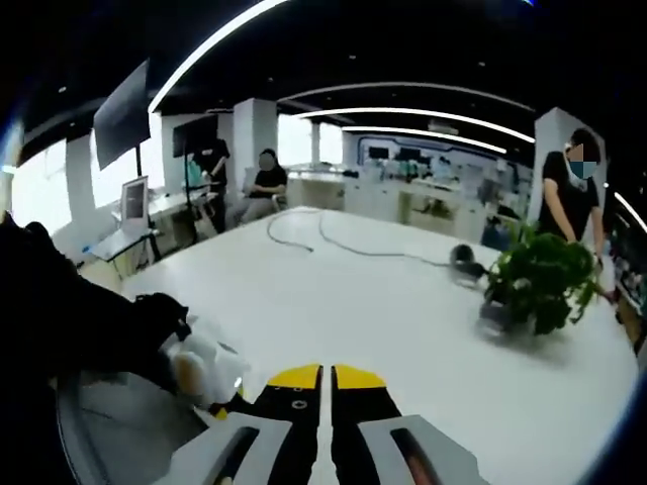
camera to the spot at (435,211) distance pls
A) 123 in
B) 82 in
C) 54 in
A
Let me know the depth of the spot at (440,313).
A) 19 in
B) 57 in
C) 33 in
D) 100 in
A
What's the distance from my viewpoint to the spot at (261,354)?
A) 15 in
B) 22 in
A
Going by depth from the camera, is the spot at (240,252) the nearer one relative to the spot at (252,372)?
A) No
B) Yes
A
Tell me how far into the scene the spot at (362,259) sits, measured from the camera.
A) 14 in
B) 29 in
B
